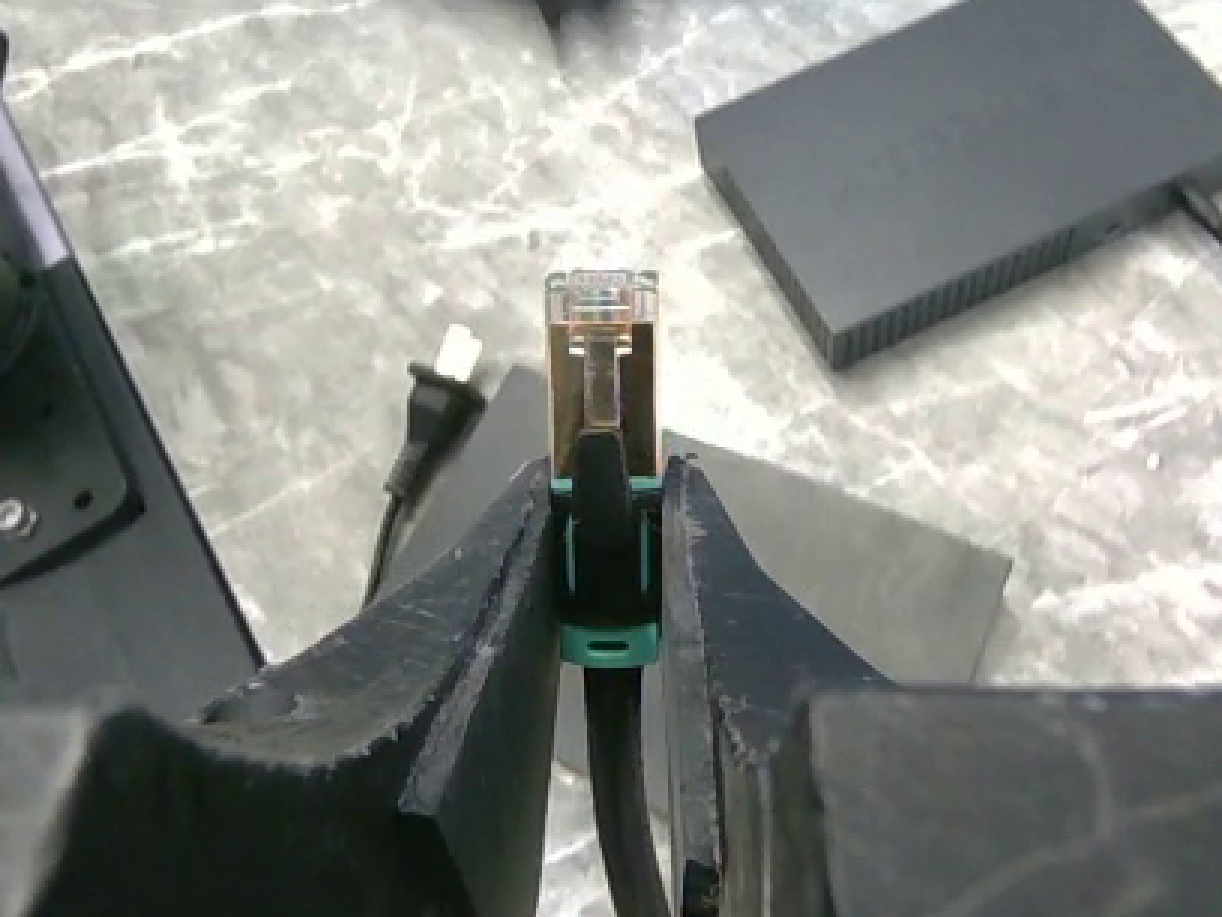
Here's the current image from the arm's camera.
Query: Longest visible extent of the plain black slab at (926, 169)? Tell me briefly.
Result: Probably 16 cm.
